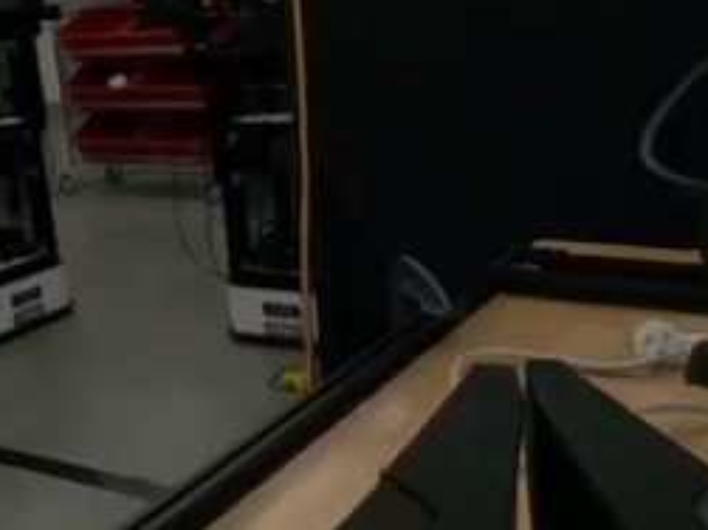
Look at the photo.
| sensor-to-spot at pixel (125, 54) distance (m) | 4.78 |
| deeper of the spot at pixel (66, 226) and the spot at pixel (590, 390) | spot at pixel (66, 226) |
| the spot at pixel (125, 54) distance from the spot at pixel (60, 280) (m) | 1.66 |
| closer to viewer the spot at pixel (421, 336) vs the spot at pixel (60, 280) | spot at pixel (421, 336) |
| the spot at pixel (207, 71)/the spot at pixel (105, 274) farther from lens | spot at pixel (105, 274) |
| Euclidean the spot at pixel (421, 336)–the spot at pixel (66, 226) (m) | 4.47 |
